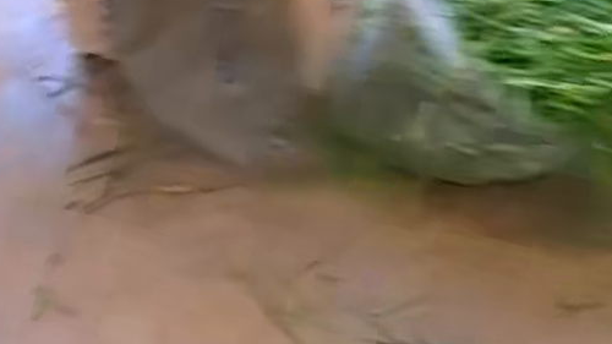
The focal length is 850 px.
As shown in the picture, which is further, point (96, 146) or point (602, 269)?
point (96, 146)

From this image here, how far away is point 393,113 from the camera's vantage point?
60.66 inches

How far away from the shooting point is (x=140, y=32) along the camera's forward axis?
1.576 m

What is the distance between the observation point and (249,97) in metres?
1.619

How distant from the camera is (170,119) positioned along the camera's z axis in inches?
65.72

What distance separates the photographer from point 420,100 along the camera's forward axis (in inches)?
59.12

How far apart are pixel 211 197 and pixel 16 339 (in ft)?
1.431

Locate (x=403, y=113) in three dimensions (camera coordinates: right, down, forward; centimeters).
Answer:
(16.9, -10.5, 152.5)

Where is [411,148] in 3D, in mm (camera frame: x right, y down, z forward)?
(184, -43, 1537)

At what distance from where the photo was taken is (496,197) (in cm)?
158.0

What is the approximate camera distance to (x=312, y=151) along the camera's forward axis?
1651mm

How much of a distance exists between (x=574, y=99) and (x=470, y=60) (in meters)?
0.179

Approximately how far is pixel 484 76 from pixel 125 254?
2.274ft

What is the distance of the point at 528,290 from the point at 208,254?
1.764ft

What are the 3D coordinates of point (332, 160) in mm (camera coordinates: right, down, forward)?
(48, -23, 1659)

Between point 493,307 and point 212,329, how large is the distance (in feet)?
1.510

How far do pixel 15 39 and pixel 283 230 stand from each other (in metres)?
0.772

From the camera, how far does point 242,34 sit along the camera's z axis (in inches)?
61.44

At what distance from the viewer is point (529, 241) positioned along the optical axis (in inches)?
60.07

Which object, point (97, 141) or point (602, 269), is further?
point (97, 141)
